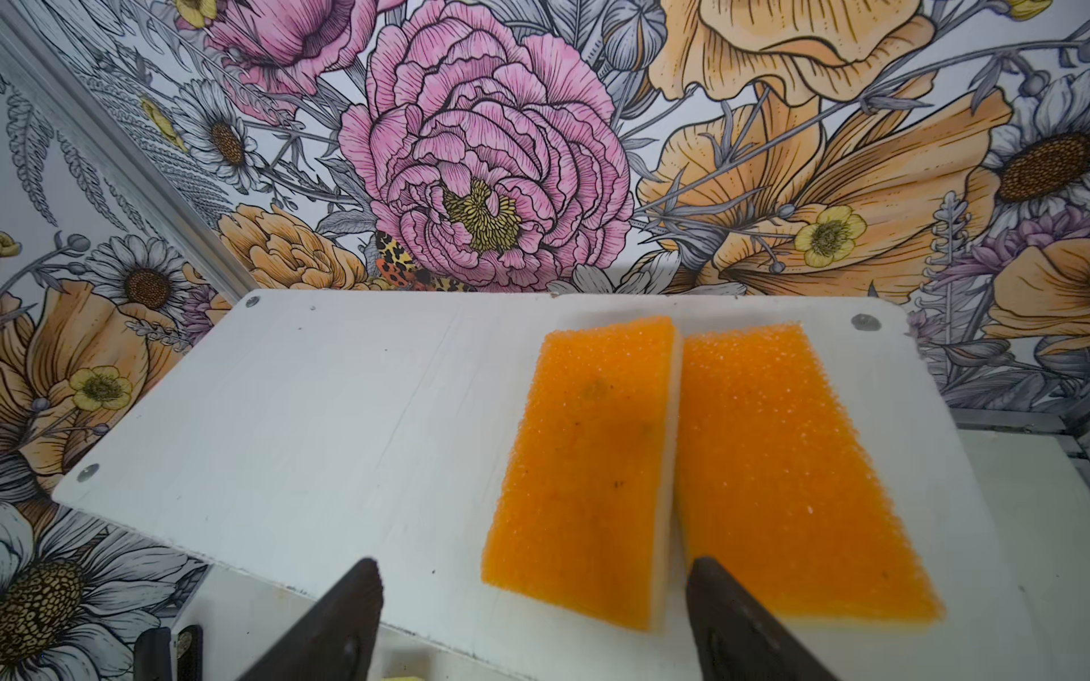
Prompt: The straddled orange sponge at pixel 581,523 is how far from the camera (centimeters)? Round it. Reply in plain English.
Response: The depth of the straddled orange sponge at pixel 581,523 is 15 centimeters.

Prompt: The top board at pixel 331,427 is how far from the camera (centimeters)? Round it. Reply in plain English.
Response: The depth of the top board at pixel 331,427 is 24 centimeters.

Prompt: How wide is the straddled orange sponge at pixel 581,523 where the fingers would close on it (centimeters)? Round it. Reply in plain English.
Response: Measured across, the straddled orange sponge at pixel 581,523 comes to 7 centimeters.

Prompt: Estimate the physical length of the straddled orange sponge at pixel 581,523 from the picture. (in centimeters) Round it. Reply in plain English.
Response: The longest measurement of the straddled orange sponge at pixel 581,523 is around 12 centimeters.

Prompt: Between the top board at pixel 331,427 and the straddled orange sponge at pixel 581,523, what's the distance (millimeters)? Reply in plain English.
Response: The straight-line distance between the top board at pixel 331,427 and the straddled orange sponge at pixel 581,523 is 172 millimeters.

